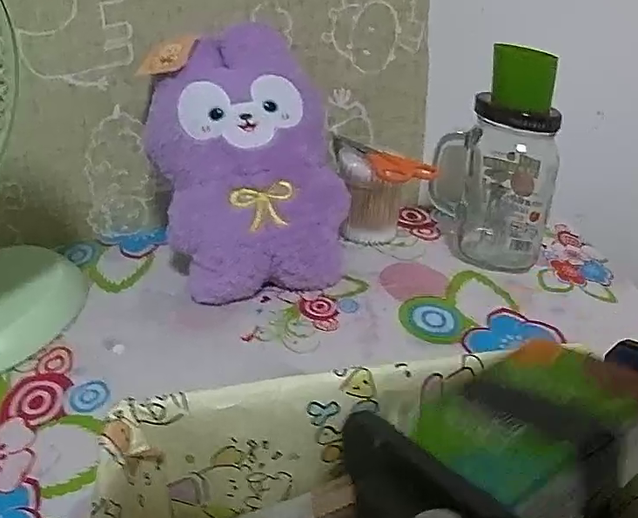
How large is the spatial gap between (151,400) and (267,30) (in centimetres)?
35.4

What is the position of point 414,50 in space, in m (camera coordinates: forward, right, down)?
(0.482, 0.094, -0.202)

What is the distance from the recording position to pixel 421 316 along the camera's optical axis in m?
0.386

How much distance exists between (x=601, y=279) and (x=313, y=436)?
0.380 m

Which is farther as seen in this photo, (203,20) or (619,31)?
(619,31)

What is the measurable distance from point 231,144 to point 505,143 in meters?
0.208

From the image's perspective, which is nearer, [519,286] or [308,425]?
[308,425]

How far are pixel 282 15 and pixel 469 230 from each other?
0.242 m

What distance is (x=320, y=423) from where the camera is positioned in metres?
0.187

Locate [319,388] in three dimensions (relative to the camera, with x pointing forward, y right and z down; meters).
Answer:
(0.184, 0.001, 0.045)

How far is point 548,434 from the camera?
10.9 centimetres

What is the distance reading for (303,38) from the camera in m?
0.453

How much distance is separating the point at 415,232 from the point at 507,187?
112 mm

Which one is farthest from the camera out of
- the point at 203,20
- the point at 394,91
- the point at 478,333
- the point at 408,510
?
the point at 394,91

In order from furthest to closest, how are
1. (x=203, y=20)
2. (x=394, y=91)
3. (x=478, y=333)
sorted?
1. (x=394, y=91)
2. (x=203, y=20)
3. (x=478, y=333)

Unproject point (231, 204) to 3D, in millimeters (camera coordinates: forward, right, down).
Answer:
(372, -60, -39)

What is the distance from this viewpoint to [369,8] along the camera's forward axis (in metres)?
0.452

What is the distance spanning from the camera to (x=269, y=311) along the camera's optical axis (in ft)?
1.272

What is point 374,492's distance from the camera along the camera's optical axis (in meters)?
0.087

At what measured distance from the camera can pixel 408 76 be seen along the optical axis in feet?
1.617

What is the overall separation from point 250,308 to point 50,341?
0.150 metres

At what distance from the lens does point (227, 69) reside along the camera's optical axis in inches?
15.62

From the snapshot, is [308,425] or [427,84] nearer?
[308,425]
